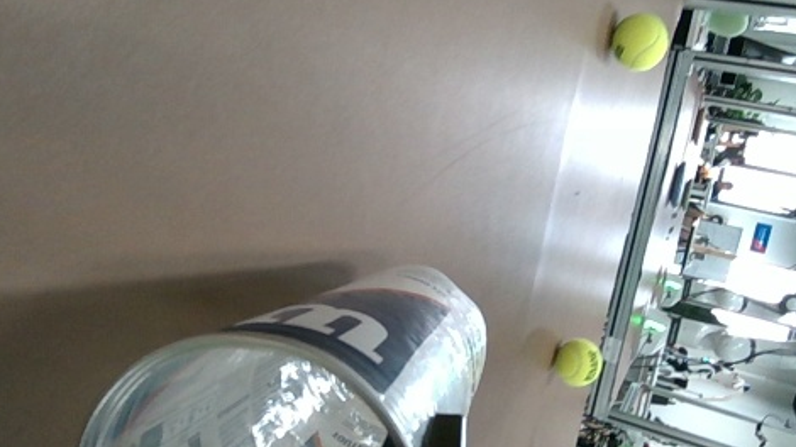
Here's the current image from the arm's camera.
Q: Is the tennis ball at [639, 41] more than 3 centimeters wide, edge to edge? (Y/N)
A: Y
